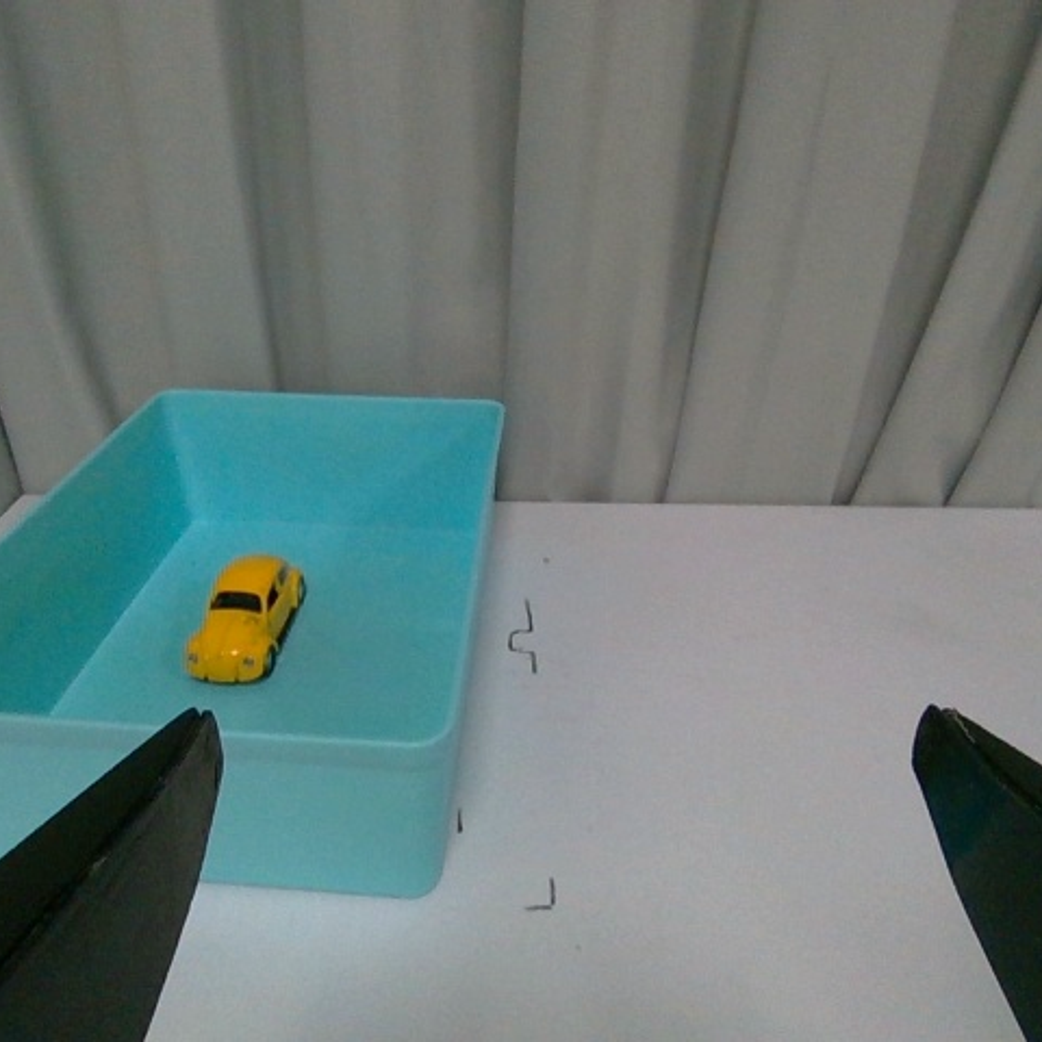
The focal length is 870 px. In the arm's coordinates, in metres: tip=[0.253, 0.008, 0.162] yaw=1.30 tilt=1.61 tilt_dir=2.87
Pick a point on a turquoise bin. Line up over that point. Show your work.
Turquoise bin: at (411, 765)
Spot straight below the gripper: below the image
Offset right in the image ~ -0.029 m
Offset up in the image ~ 0.159 m
Image right, in the arm's axes = (cos(yaw), sin(yaw)) = (cos(1.30), sin(1.30)) = (0.267, 0.964)
Image up, in the arm's axes = (-sin(yaw), cos(yaw)) = (-0.964, 0.267)
Move = offset right * image right + offset up * image up = -0.029 * (0.267, 0.964) + 0.159 * (-0.964, 0.267) = (-0.161, 0.014) m
Target = tip + move = (0.253, 0.008) + (-0.161, 0.014) = (0.092, 0.022) m
Distance to move = sqrt((-0.161)**2 + 0.014**2) = 0.162 m
Lined up before the move (within 0.02 m)? 0.162 >= 0.02, so no
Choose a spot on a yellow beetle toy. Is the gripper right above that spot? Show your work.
Yellow beetle toy: at (246, 617)
Spot straight below the gripper: below the image
Offset right in the image ~ -0.128 m
Offset up in the image ~ 0.316 m
Image right, in the arm's axes = (cos(yaw), sin(yaw)) = (cos(1.30), sin(1.30)) = (0.267, 0.964)
Image up, in the arm's axes = (-sin(yaw), cos(yaw)) = (-0.964, 0.267)
Move = offset right * image right + offset up * image up = -0.128 * (0.267, 0.964) + 0.316 * (-0.964, 0.267) = (-0.339, -0.039) m
Target = tip + move = (0.253, 0.008) + (-0.339, -0.039) = (-0.086, -0.031) m
Distance to move = sqrt((-0.339)**2 + (-0.039)**2) = 0.341 m
Lined up (within 0.02 m)? 0.341 >= 0.02, so no
